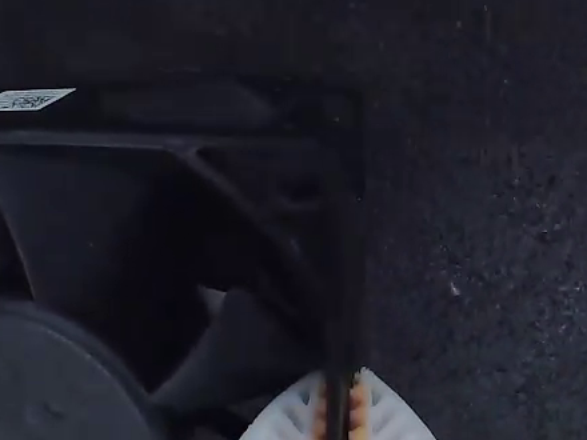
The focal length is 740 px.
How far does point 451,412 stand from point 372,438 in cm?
4.1

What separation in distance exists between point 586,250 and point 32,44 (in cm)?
11.9

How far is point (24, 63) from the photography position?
5.53 inches

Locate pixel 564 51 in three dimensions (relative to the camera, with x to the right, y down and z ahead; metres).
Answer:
(0.047, -0.031, 0.119)

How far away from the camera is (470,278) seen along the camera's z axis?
141mm

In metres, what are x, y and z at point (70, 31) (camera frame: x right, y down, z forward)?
(-0.045, -0.038, 0.136)

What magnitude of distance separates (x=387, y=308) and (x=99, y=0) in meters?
0.085

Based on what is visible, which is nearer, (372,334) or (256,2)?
(256,2)

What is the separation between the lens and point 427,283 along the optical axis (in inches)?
5.65

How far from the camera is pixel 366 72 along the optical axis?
0.129m

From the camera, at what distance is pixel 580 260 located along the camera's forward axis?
0.134 meters

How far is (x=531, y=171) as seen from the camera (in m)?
0.130

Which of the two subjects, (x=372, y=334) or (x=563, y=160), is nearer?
(x=563, y=160)

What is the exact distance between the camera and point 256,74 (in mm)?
133

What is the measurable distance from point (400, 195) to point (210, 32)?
47 mm

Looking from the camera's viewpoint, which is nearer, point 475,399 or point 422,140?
point 422,140

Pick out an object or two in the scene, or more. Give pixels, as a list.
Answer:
- hub (35, 408)

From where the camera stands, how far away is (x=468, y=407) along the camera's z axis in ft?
0.503
